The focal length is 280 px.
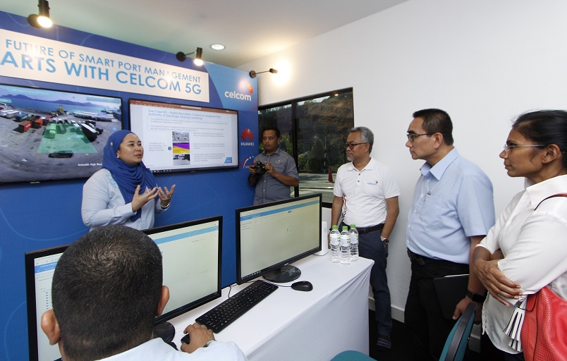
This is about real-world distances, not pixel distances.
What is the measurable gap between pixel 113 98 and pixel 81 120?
34cm

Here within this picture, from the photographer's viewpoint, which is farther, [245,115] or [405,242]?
[245,115]

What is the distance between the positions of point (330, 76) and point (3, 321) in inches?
140

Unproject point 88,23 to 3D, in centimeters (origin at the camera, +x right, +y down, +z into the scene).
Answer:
(-198, -160, 283)

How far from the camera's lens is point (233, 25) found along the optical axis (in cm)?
293

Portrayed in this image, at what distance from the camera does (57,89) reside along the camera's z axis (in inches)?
85.8

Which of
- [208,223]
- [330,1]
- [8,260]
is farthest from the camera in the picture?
[330,1]

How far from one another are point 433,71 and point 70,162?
3.12 meters

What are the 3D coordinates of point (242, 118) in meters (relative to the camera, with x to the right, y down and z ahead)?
(-0.52, -0.80, 3.61)

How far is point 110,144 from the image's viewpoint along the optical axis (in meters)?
2.04

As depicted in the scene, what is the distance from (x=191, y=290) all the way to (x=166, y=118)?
7.01 feet

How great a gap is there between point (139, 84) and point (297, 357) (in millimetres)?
2668

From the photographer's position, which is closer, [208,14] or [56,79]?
[56,79]

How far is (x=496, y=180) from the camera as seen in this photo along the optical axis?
2.13 meters

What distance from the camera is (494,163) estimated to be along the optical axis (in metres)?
2.13

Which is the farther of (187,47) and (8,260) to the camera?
(187,47)

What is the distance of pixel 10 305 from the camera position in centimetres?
204

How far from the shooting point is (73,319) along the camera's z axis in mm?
595

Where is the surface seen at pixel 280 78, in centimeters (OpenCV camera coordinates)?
(-4, -136, 371)

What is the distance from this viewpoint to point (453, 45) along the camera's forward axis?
7.50 ft

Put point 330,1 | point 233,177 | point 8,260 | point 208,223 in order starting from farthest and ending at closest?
point 233,177, point 330,1, point 8,260, point 208,223

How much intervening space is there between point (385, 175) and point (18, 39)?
3025 mm

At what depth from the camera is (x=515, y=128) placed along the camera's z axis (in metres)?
1.20
